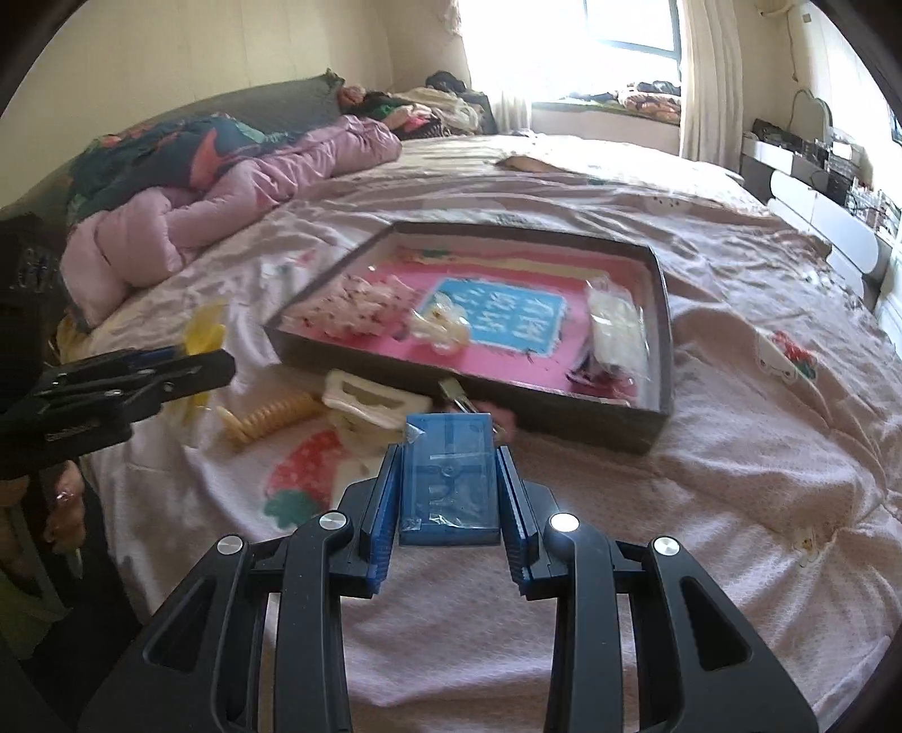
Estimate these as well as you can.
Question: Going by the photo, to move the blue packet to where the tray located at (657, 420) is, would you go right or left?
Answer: right

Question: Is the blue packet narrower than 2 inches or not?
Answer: yes

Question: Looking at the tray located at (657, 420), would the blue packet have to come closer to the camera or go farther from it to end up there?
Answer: farther

